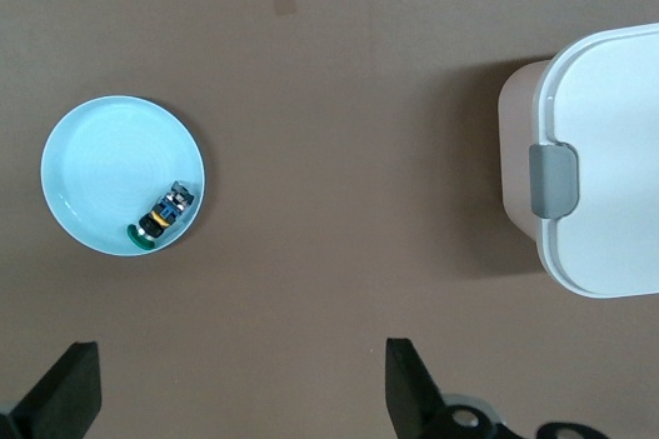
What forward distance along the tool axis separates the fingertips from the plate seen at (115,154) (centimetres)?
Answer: 40.0 cm
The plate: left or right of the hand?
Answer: Left
